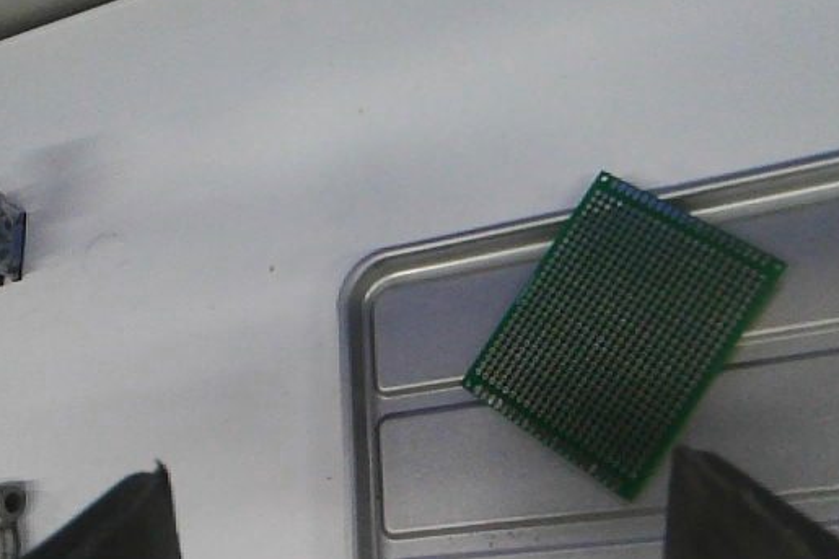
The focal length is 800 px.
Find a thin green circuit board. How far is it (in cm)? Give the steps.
Pixel: (632, 312)
Opposite edges: (547, 442), (695, 217)
Size in pixels = √((695 - 547)² + (442 - 217)²) = 269 px
Real size ≈ 8.1 cm
Depth = focal length · real size / size in pixels = 800 · 8.1 / 269 = 24.1 cm
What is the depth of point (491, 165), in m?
0.282
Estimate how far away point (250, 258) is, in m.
0.301
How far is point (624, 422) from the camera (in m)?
0.233
